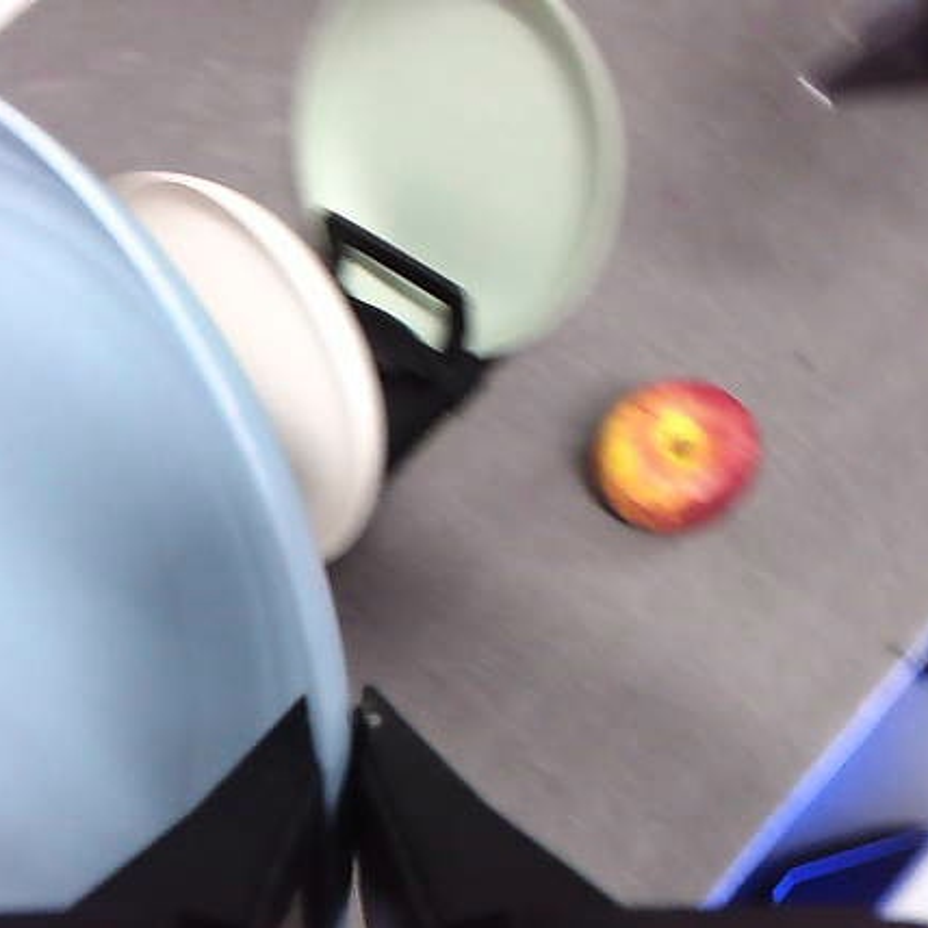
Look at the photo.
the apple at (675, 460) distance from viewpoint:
46.2 centimeters
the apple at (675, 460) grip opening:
7.6 centimeters
